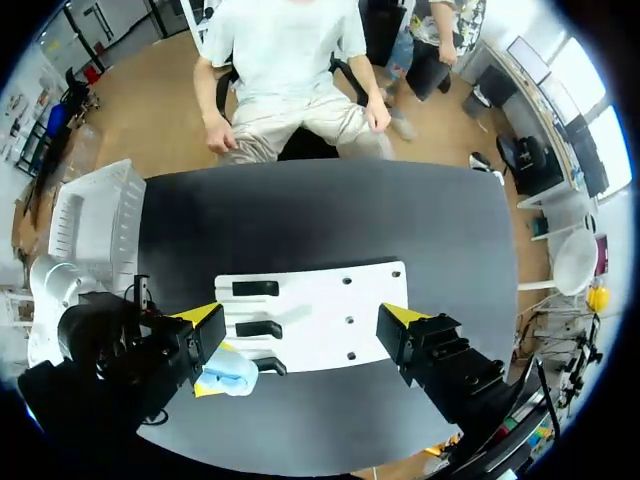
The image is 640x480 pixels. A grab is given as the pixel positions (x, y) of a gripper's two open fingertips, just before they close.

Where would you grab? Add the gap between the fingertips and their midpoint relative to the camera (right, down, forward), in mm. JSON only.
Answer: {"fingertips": [[257, 274], [257, 302]], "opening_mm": 41, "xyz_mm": [-74, 79, 291]}

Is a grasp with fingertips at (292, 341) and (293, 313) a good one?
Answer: No

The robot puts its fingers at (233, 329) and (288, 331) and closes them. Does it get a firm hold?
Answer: Yes

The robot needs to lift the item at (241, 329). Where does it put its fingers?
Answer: [[259, 313], [260, 340]]

